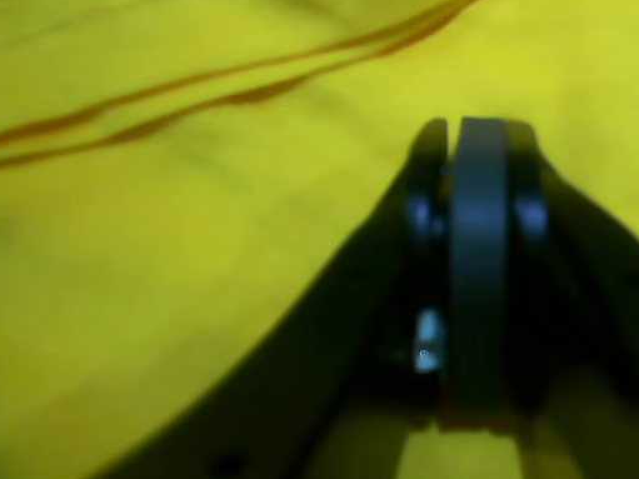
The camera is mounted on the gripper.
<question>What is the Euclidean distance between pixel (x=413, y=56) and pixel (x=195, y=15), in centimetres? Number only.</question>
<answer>4.0</answer>
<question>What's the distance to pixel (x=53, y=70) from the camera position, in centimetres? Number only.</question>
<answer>13.2</answer>
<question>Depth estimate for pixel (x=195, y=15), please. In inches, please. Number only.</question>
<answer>5.1</answer>
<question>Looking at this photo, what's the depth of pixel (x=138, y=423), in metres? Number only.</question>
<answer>0.129</answer>
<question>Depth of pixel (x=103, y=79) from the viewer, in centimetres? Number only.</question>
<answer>13.1</answer>
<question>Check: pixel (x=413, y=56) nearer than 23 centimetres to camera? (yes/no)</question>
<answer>Yes.</answer>
